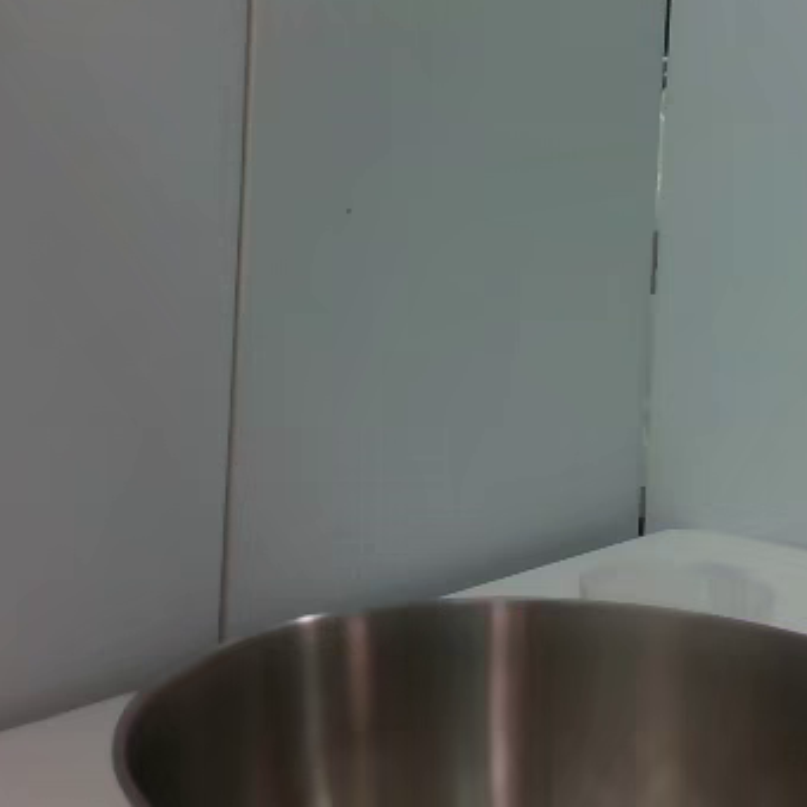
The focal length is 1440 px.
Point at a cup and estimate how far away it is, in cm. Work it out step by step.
Position in the image: (675, 577)
Endpoints: (587, 572), (771, 597)
Apparent span = sqrt((771 - 587)**2 + (597 - 572)**2) = 186 px
Physical span ~ 9.9 cm
Depth = focal length * physical span / apparent span = 1440 * 9.9 / 186 = 76.6 cm
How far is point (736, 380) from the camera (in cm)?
93.7
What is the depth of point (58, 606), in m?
0.591
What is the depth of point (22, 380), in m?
0.569
